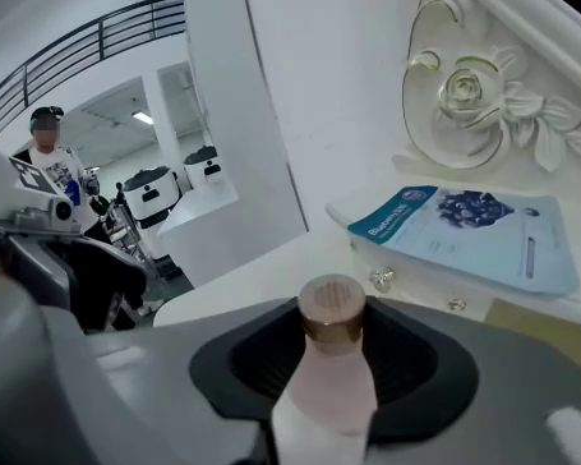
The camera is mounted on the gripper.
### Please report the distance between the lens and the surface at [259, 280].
30.0 centimetres.

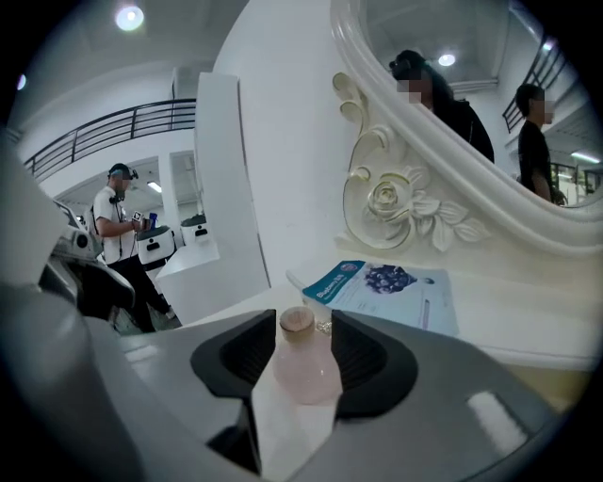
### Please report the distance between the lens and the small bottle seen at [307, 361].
15.1 centimetres.

